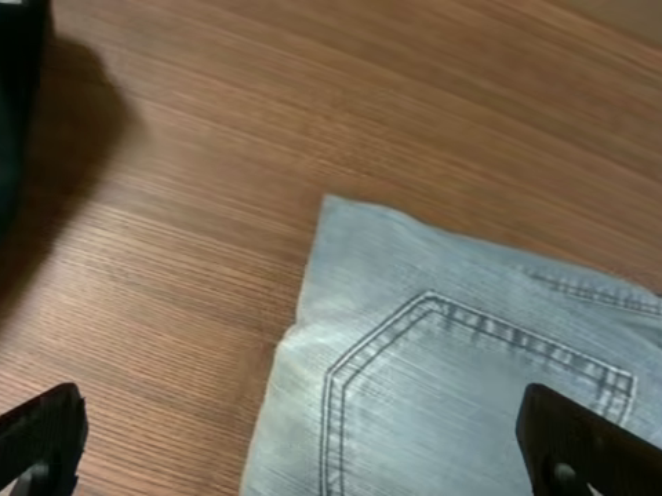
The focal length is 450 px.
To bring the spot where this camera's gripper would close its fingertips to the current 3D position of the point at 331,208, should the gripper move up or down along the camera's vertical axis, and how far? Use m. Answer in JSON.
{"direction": "up", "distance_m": 0.057}

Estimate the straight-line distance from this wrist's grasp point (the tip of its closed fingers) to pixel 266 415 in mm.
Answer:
161

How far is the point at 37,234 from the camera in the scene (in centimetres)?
23.9

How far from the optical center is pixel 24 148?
0.786ft

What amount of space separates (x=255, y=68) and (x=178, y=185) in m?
0.088

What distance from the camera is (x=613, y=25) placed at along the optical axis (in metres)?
0.314

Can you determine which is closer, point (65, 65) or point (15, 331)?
point (15, 331)

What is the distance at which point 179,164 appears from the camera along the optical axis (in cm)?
25.8

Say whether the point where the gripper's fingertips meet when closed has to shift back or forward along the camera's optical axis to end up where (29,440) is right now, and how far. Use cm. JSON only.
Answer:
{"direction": "back", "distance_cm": 2.2}

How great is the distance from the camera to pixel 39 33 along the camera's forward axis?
25.2 centimetres

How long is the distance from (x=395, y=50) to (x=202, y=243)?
17.4cm

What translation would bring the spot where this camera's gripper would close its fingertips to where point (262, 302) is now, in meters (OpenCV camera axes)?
(-0.033, -0.003, 0.157)

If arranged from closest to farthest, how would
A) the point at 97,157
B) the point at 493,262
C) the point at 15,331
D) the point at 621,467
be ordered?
the point at 621,467 → the point at 15,331 → the point at 97,157 → the point at 493,262

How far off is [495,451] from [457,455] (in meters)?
0.023

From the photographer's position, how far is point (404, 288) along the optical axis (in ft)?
0.874

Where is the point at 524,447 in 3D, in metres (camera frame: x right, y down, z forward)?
(0.041, 0.042, 0.096)

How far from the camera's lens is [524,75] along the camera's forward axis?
0.991 ft

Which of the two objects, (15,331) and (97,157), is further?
(97,157)

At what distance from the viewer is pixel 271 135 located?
0.269m

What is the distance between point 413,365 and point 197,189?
161 mm

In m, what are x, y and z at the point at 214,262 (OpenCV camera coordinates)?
(-0.067, 0.008, 0.252)

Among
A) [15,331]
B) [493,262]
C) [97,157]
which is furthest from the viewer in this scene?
[493,262]

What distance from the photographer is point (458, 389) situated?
0.262m

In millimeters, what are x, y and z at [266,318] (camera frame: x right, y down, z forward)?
(-37, 40, 251)

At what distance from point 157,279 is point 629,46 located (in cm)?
34.8

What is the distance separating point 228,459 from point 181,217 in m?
0.136
